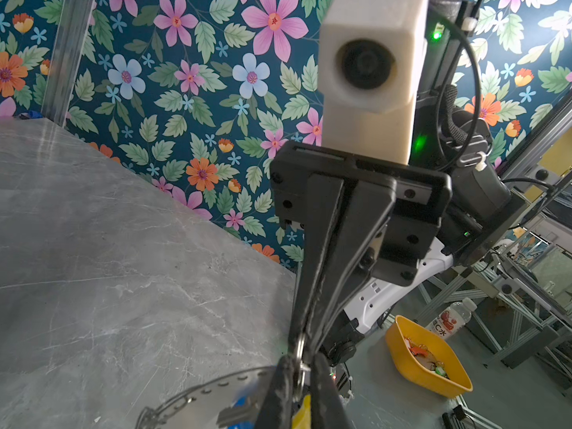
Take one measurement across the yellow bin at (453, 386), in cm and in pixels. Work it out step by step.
Real size ≈ 26.0 cm
Opposite edges: (385, 336), (472, 386)
Size in pixels = √((472 − 385)² + (386 − 336)²) = 100 px
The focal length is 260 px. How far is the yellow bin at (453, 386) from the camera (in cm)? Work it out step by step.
Depth = focal length × real size ÷ size in pixels = 260 × 26.0 ÷ 100 = 67.6 cm
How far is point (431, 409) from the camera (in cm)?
64.2
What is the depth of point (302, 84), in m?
0.62
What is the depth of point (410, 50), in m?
0.09
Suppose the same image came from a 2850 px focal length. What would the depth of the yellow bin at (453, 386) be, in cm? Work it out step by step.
Depth = focal length × real size ÷ size in pixels = 2850 × 26.0 ÷ 100 = 741.0 cm
